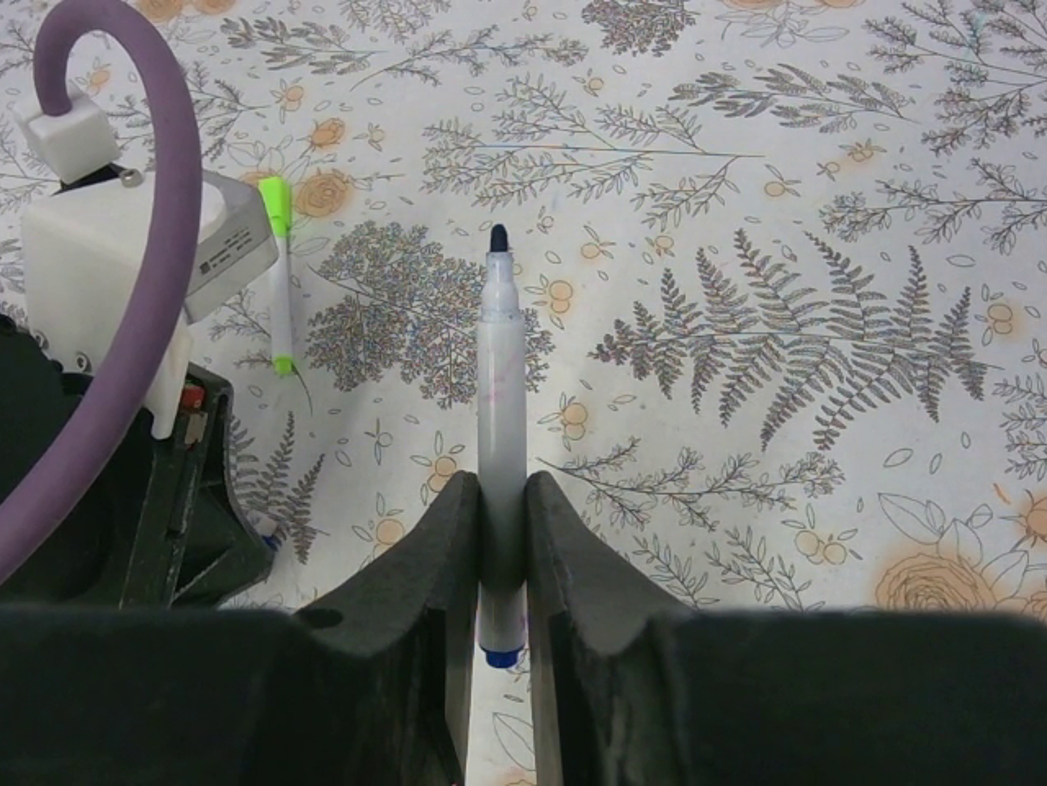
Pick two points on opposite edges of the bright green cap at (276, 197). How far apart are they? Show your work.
True span ≈ 3.1 cm
Opposite edges: (270, 177), (288, 233)
Span in the image = √((288 - 270)² + (233 - 177)²) = 59 px
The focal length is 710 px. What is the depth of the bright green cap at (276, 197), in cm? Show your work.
Depth = focal length × true span / span in the image = 710 × 3.1 / 59 = 37.3 cm
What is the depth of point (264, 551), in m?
0.30
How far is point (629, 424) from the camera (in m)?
0.30
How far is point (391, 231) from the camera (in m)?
0.36
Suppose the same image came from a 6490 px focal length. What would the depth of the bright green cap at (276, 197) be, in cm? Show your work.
Depth = focal length × true span / span in the image = 6490 × 3.1 / 59 = 341.0 cm
